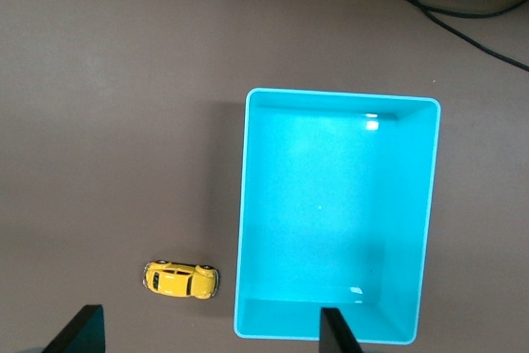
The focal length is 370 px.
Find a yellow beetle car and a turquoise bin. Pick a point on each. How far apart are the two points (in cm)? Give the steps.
Yellow beetle car: pixel (172, 280), depth ~ 54.4 cm
Turquoise bin: pixel (337, 176), depth ~ 56.1 cm
Gap in the image plane ~ 29.1 cm
Depth gap = 56.1 - 54.4 = 1.7 cm
Distance = sqrt(gap in the image plane**2 + depth gap**2) = sqrt(29.1**2 + 1.7**2) = 29.1 cm
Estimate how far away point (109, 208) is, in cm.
56.5
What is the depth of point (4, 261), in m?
0.571
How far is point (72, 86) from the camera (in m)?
0.547
